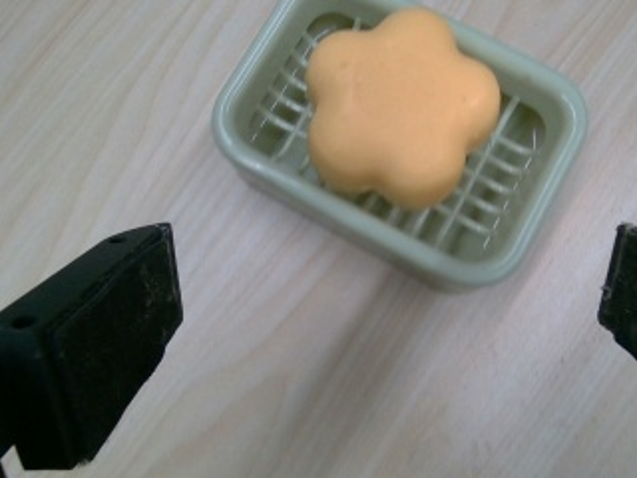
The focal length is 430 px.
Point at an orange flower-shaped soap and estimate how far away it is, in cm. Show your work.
Pixel: (405, 98)
Opposite edges: (316, 111), (499, 106)
Span in the image = √((499 − 316)² + (111 − 106)²) = 183 px
Physical span ≈ 6.0 cm
Distance = focal length × physical span ÷ span in the image = 430 × 6.0 ÷ 183 = 14.1 cm
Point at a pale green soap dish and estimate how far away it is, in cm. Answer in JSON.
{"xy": [458, 241], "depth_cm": 17.5}
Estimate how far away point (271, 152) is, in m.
0.179
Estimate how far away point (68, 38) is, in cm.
19.8
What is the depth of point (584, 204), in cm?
17.7
